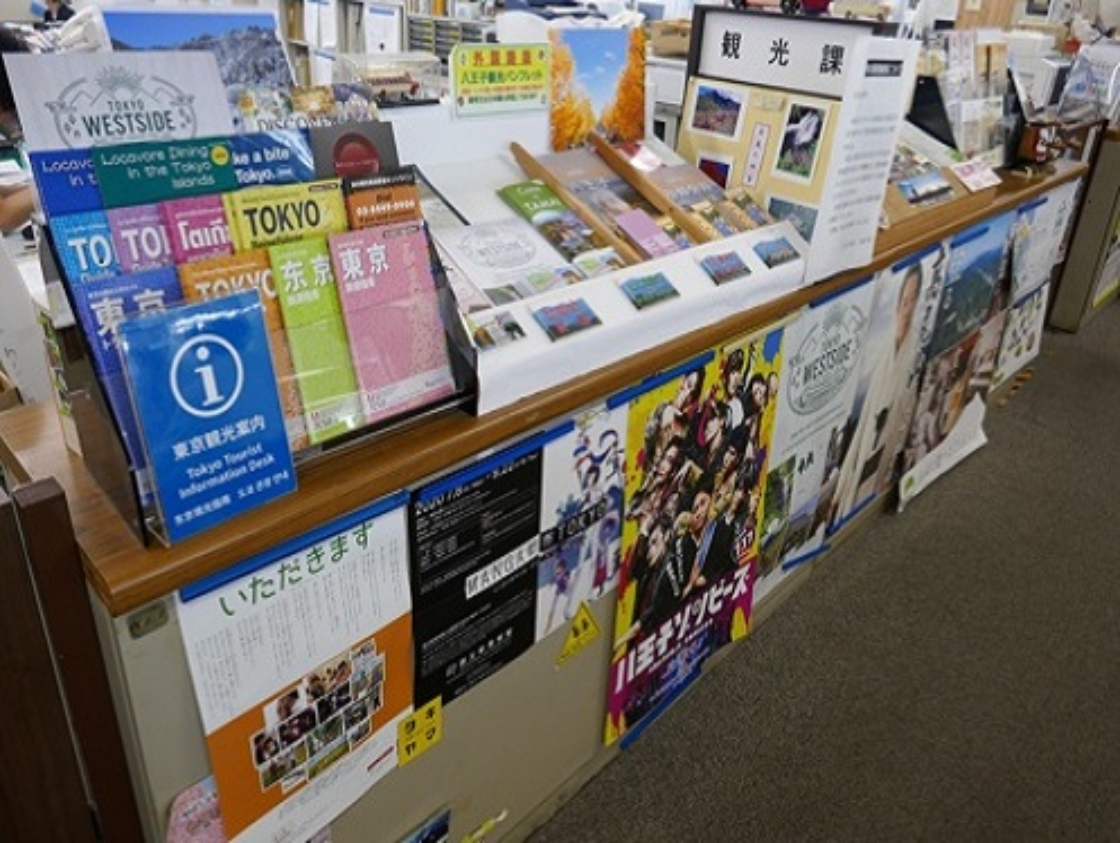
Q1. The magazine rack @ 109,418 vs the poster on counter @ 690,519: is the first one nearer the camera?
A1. yes

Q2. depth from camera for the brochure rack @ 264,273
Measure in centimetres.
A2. 145.9 centimetres

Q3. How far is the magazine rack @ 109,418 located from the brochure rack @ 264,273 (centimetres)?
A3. 24.7 centimetres

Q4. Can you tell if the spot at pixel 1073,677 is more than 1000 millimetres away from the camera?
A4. yes

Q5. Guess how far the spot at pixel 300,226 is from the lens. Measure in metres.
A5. 1.498 metres

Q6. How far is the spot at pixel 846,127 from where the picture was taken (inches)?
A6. 87.7 inches

